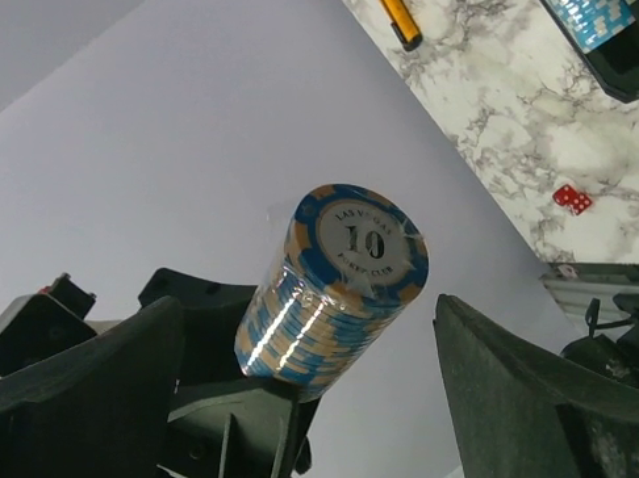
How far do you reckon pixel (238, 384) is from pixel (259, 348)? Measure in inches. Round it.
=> 1 in.
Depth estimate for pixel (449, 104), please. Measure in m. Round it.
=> 0.69 m.
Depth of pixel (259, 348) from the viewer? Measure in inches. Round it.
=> 6 in.
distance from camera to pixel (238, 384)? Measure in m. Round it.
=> 0.17 m.
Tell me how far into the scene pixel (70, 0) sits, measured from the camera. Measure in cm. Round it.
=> 74 cm.
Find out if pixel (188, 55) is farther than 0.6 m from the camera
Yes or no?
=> Yes.
